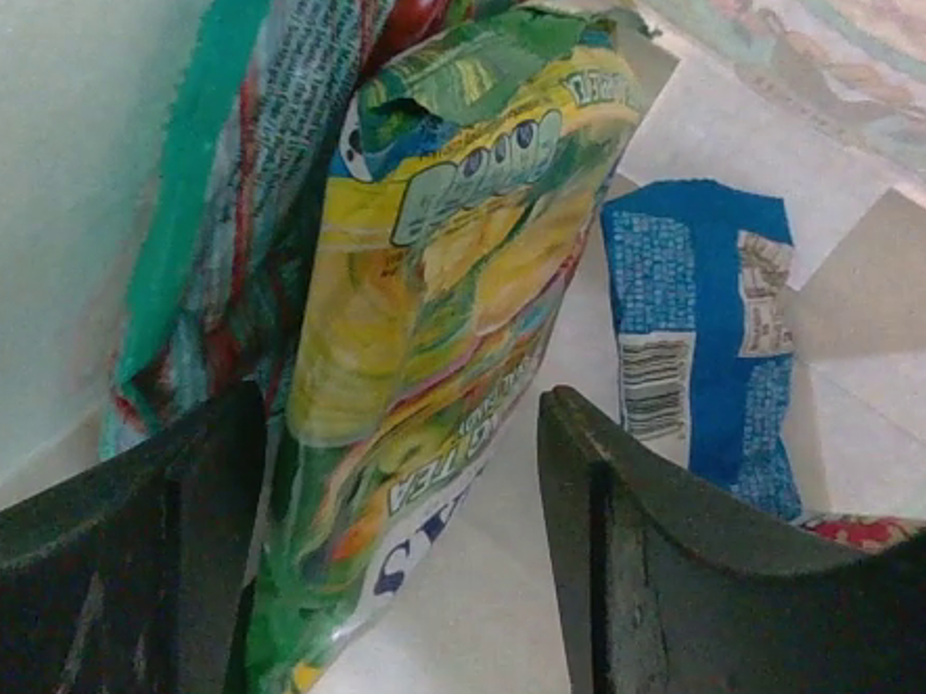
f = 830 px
Should the blue packet at (699, 331) go left or right, in this view, to end up in line with the gripper? Format: JSON

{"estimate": "left"}

Moving the teal-red packet at (239, 182) toward the blue packet at (699, 331): up or down, as seen in the picture? Format: JSON

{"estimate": "down"}

To put the blue packet at (699, 331) where the yellow-green snack packet at (448, 287) is, should it go right or left in the photo? Format: JSON

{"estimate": "left"}

Keeping the camera still, which direction would the teal-red packet at (239, 182) have to move to be centred left-to-right in the image? Answer left or right. Format: JSON

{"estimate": "right"}

If the robot picked up the yellow-green snack packet at (448, 287) and carried it to the blue packet at (699, 331), would that object end up farther from the camera or closer to it than where it started? Format: JSON

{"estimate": "farther"}

Along the camera's depth axis, is the blue packet at (699, 331) farther or closer than the teal-red packet at (239, 182)? Format: JSON

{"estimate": "farther"}

Taking the teal-red packet at (239, 182) as the starting point, is the yellow-green snack packet at (448, 287) up or down in the frame? Format: JSON

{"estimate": "down"}

